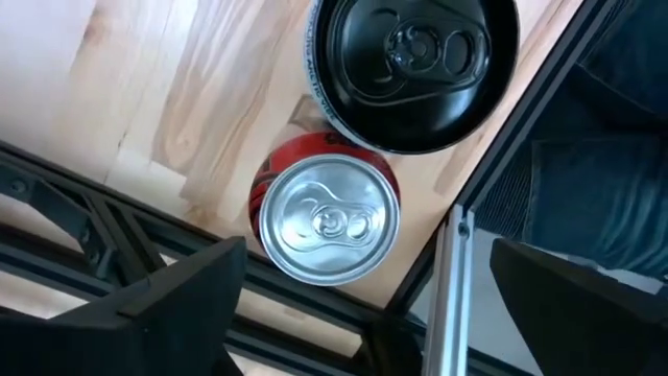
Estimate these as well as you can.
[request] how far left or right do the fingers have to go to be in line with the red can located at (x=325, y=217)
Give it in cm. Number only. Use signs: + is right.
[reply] -1.5
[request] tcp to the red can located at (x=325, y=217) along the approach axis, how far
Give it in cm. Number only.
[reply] 2.0
